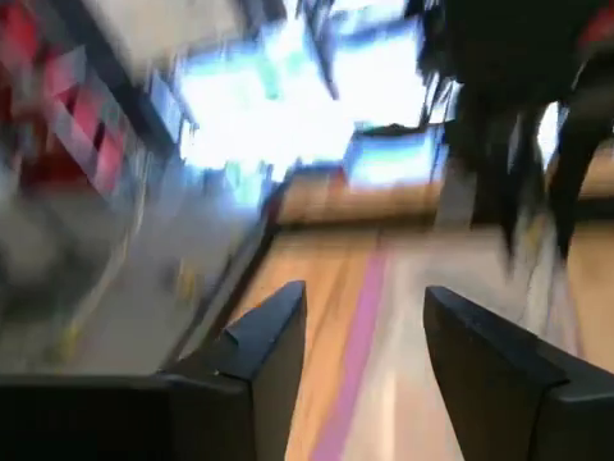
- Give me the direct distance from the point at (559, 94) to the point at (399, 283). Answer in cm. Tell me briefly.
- It comes to 38.3 cm.
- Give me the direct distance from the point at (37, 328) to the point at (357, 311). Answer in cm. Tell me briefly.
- It comes to 258.3 cm.
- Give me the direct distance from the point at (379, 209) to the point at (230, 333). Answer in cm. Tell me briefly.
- It comes to 63.2 cm.
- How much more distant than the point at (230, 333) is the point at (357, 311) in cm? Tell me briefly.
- That's about 46.2 cm.
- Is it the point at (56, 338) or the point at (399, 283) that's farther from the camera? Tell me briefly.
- My answer is the point at (56, 338).
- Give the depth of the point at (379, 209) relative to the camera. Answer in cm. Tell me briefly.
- The camera is 69.2 cm from the point at (379, 209).
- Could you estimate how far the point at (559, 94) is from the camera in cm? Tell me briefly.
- 19.5 cm.
